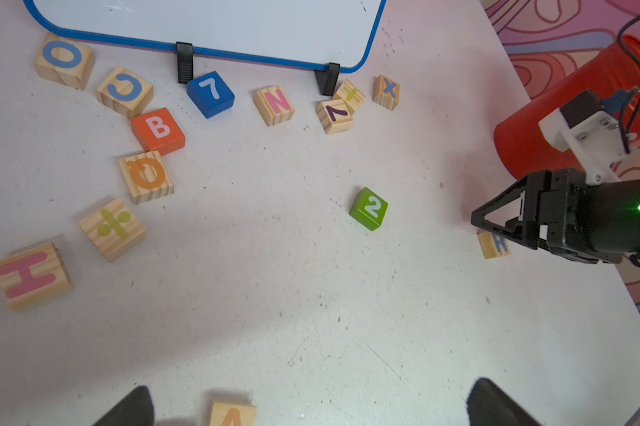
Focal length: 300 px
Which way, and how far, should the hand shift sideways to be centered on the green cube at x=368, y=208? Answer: 6.9 cm right.
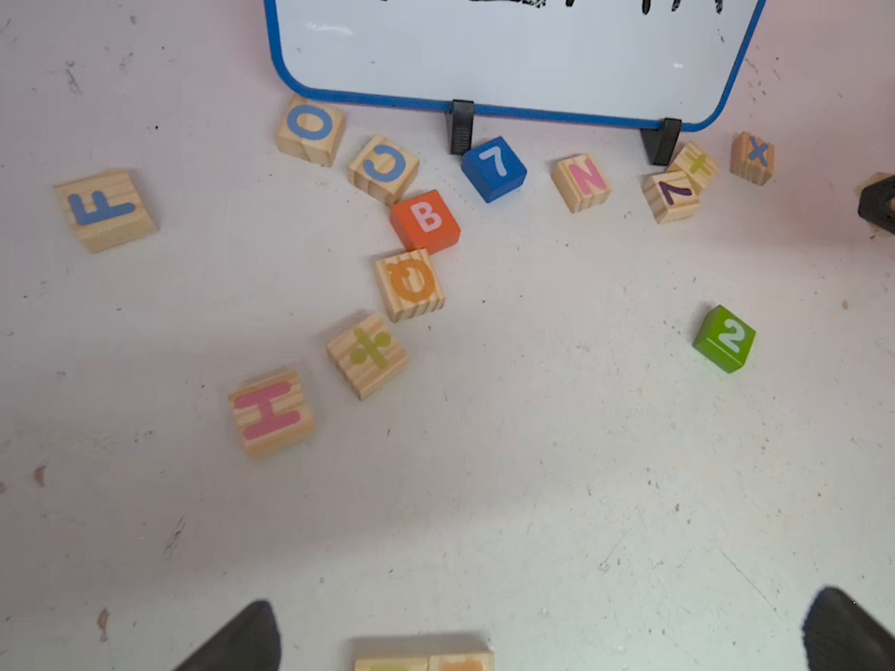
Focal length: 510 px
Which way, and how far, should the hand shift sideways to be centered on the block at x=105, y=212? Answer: 19.4 cm left.
